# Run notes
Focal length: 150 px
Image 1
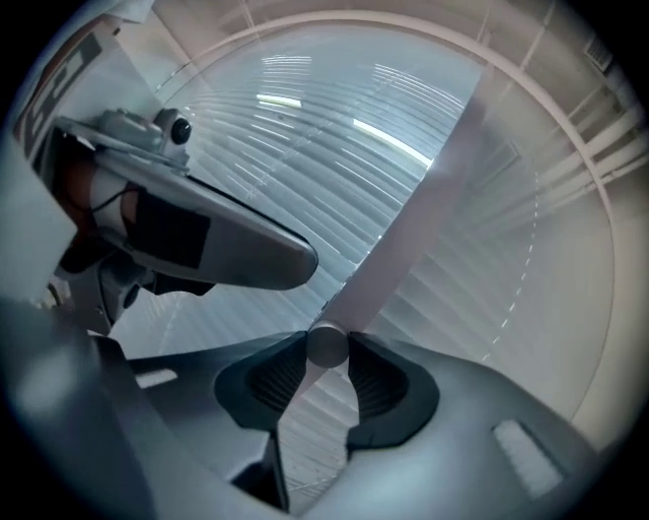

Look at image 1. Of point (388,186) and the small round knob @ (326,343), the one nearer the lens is the small round knob @ (326,343).
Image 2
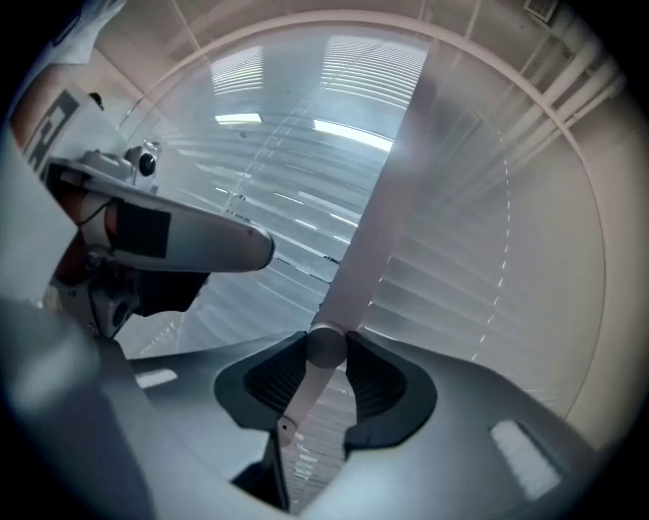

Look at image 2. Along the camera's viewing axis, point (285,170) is 18 centimetres out.
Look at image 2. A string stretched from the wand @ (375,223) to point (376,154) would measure 12 centimetres.
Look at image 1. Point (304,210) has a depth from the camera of 17 centimetres.
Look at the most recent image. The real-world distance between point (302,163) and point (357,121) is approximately 11 centimetres.
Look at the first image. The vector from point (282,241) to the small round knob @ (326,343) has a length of 8 centimetres.
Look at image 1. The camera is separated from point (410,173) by 16 centimetres.
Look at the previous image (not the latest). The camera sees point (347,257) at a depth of 15 centimetres.
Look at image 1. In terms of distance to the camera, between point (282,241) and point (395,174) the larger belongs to point (395,174).
